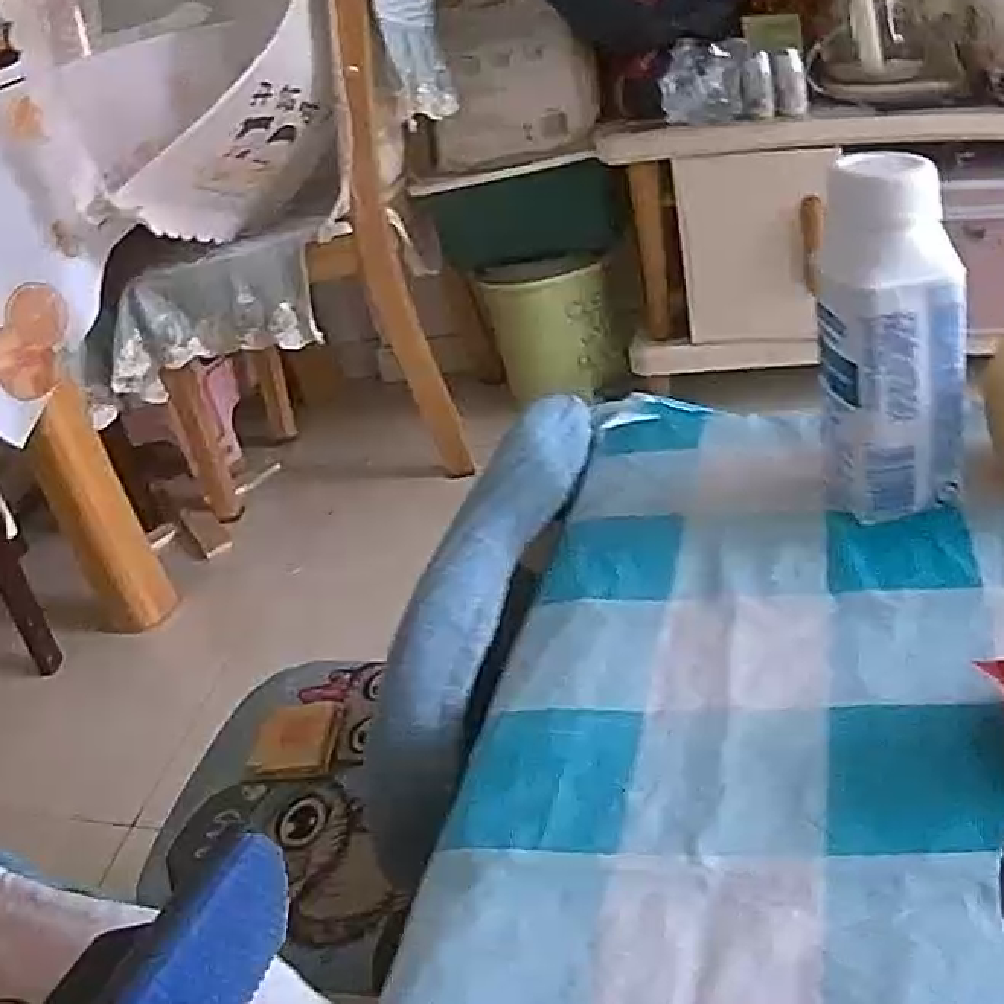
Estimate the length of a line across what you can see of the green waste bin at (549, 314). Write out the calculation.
True size ≈ 19.3 cm
Opposite edges: (495, 342), (611, 315)
Size in the image = sqrt((611 - 495)^2 + (342 - 315)^2) = 119 px
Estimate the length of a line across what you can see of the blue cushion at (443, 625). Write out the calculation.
True size ≈ 3.5 cm
Opposite edges: (405, 610), (496, 646)
Size in the image = sqrt((496 - 405)^2 + (646 - 610)^2) = 98 px
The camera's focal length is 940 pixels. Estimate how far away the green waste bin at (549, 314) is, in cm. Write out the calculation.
Depth = focal length * true size / size in the image = 940 * 19.3 / 119 = 152.5 cm
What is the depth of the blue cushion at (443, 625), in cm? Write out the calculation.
Depth = focal length * true size / size in the image = 940 * 3.5 / 98 = 33.6 cm
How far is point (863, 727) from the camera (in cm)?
26.8
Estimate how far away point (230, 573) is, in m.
1.308
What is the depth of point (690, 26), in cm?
118.8
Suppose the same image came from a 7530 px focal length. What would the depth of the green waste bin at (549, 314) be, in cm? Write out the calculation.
Depth = focal length * true size / size in the image = 7530 * 19.3 / 119 = 1221.3 cm
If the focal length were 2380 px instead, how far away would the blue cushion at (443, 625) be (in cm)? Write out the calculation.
Depth = focal length * true size / size in the image = 2380 * 3.5 / 98 = 85.0 cm
